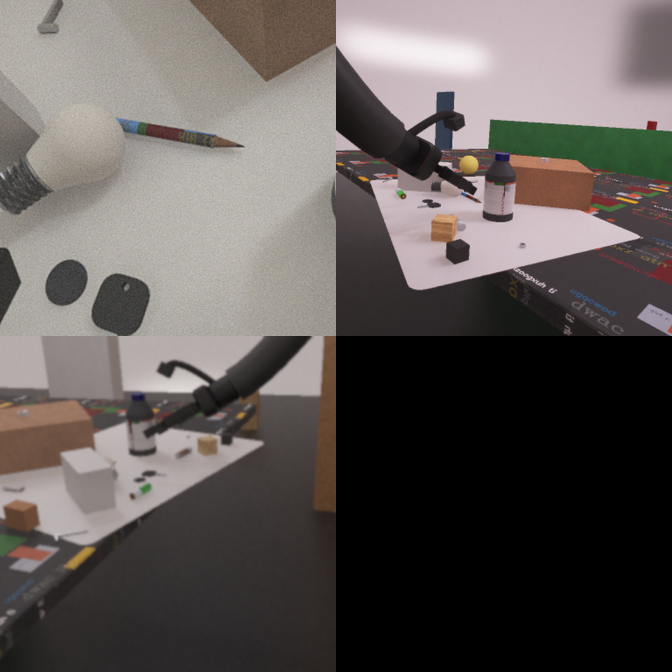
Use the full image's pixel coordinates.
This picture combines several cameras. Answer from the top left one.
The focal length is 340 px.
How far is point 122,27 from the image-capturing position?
283 mm

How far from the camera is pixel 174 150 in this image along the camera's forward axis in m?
0.211

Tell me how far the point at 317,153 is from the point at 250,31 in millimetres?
81

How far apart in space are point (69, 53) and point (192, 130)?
0.448ft

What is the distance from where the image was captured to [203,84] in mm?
230

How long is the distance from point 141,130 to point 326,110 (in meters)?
0.111

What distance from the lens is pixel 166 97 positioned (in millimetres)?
233

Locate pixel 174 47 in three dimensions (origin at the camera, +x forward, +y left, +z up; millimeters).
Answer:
(255, -5, 89)

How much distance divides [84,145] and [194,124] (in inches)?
2.81

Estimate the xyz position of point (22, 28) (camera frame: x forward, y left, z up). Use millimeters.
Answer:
(320, 131, 126)

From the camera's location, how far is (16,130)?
20.3 cm

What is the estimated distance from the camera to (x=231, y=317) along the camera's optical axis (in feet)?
0.515

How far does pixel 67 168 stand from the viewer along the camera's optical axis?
185 millimetres

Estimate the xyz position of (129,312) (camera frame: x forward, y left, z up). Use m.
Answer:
(0.168, 0.019, -0.070)

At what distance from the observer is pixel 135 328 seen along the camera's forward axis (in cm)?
16.4

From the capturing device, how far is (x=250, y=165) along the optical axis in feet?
0.628
